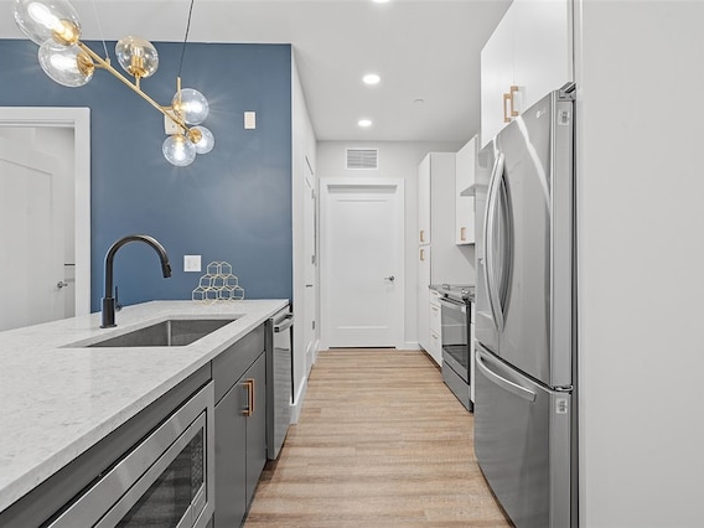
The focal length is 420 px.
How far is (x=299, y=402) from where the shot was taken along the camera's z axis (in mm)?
3140

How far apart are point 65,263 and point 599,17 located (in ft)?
14.8

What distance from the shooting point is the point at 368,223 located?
5.47 m

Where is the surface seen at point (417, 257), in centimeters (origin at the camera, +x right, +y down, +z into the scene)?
(84, -9, 540)

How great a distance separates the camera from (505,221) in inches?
68.3

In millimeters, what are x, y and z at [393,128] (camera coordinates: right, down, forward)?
(479, -1555, 4823)

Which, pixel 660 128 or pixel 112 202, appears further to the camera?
pixel 112 202

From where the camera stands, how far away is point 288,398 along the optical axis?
2720mm

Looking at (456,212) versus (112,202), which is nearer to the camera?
(112,202)

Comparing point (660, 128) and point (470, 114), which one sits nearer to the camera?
point (660, 128)

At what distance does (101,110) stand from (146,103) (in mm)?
306

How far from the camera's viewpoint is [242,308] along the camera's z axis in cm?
238

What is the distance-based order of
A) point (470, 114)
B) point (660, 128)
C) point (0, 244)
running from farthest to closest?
point (470, 114) → point (0, 244) → point (660, 128)

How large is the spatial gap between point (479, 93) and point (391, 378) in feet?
9.11

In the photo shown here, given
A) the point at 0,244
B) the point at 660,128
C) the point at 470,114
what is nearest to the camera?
the point at 660,128

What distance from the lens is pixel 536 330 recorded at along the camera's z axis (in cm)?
150

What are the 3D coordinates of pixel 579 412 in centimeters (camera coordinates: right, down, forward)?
(76, 50, 140)

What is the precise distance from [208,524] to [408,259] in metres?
4.37

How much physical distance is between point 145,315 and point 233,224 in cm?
101

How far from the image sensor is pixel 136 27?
274 centimetres

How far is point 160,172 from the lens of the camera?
2.89 meters

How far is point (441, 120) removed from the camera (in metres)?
4.55

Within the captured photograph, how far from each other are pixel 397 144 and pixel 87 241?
3711 millimetres
